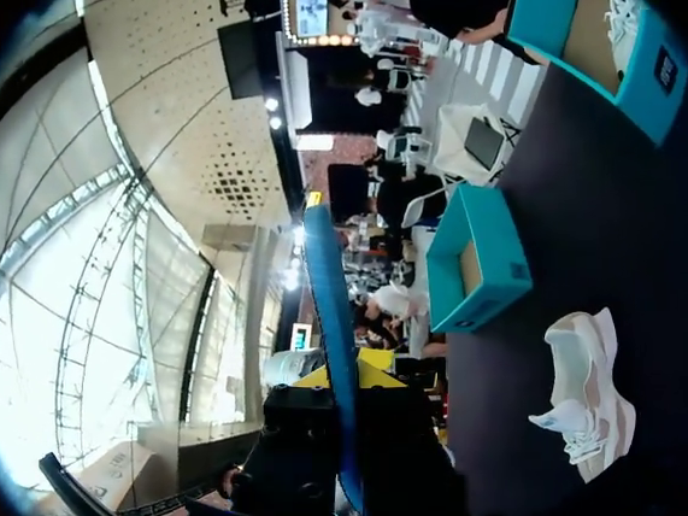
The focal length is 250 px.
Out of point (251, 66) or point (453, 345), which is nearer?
point (453, 345)

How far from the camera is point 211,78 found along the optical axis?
361.4 centimetres

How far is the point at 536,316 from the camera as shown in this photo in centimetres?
41.8

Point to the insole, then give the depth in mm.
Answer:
(325, 298), 83 mm

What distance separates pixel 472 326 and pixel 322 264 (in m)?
0.752

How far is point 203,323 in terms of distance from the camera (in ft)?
17.906

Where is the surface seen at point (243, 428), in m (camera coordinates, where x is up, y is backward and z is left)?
(-4.485, -5.241, 2.692)

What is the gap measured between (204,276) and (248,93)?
4.554m

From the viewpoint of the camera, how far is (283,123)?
5.161 metres

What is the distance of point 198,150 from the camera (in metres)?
4.789

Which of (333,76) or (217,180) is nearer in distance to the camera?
(333,76)

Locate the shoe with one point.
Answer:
[583,392]

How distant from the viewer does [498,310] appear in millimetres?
562

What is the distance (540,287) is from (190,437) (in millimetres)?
6261

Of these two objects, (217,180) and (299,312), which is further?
(299,312)

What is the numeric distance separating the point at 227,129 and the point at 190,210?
251.5 cm

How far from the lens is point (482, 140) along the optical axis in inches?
52.69

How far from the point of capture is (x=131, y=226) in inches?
160.87

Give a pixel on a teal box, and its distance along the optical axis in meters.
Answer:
(480, 262), 0.472 meters

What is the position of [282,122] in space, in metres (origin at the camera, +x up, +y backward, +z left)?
(3.124, -5.132, 1.417)
